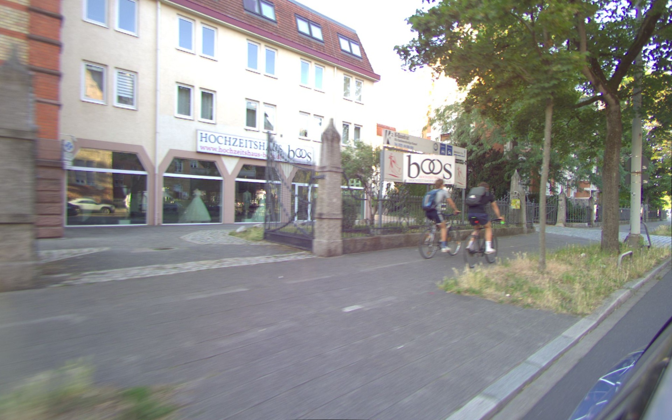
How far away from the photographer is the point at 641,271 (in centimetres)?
743

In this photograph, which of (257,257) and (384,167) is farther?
(384,167)

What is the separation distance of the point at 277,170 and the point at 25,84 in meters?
5.79

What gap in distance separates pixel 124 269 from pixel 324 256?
3838mm

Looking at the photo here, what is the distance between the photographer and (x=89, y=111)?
14.0 m

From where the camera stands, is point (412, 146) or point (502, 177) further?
point (502, 177)

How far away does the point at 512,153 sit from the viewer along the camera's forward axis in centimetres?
2474

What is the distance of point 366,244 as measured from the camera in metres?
8.92

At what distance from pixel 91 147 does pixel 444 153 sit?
1424 centimetres

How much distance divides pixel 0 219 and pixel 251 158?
47.6 feet

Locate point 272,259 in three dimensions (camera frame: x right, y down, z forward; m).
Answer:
(-1.20, 1.05, 7.12)

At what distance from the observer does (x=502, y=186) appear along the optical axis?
1035 inches

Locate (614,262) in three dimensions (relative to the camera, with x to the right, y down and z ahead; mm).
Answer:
(6070, 1173, 7453)

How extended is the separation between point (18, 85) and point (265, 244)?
19.2 ft

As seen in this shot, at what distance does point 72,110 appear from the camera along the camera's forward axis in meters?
13.6

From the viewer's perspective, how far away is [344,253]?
8.12 m

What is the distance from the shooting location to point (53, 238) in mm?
9098

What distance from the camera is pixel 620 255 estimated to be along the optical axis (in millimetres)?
8974

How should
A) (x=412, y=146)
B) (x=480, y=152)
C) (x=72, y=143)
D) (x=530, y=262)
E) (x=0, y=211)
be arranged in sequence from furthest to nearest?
1. (x=480, y=152)
2. (x=72, y=143)
3. (x=412, y=146)
4. (x=530, y=262)
5. (x=0, y=211)

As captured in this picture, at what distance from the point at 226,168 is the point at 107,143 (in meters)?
5.22

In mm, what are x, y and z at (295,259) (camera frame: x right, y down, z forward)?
(-747, 1070, 7191)

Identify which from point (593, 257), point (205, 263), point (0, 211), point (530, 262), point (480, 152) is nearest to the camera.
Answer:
point (0, 211)

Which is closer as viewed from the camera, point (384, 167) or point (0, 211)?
point (0, 211)
